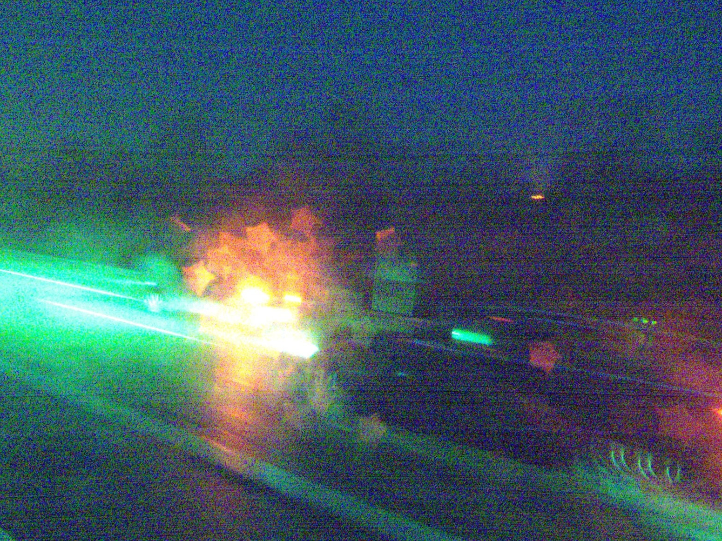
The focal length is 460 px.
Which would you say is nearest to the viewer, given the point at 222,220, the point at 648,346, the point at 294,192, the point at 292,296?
the point at 648,346

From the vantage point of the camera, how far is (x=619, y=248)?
57.7ft

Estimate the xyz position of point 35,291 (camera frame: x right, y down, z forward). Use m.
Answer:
(-9.38, 0.60, 13.15)

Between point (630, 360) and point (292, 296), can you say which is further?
point (292, 296)

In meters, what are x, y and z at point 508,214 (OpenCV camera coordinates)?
(6.83, -2.52, 21.41)

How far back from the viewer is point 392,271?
15451 millimetres

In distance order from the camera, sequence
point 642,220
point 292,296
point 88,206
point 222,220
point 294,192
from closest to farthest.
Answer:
point 292,296 → point 642,220 → point 294,192 → point 222,220 → point 88,206

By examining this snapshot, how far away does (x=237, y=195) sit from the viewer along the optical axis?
30515 millimetres

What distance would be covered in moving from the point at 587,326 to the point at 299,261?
76.7 ft

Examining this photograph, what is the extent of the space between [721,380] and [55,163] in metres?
48.8

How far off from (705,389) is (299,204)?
21.0 meters

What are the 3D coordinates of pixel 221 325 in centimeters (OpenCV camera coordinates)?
(-346, 132, 1136)

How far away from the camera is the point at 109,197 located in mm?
32783

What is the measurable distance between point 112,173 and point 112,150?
1462mm

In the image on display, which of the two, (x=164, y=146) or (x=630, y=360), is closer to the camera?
(x=630, y=360)

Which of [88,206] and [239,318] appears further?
[88,206]

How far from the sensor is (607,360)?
3856 millimetres

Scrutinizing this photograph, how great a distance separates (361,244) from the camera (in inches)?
902

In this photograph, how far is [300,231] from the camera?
1067 inches

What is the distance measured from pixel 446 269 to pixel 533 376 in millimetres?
15848

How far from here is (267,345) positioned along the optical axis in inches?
374

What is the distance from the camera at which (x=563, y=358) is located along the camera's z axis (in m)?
4.21

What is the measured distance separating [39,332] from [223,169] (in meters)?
26.3
